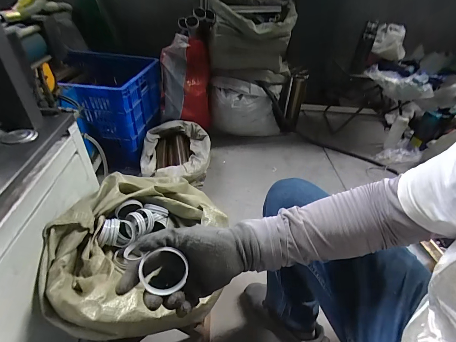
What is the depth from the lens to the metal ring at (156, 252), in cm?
33.3
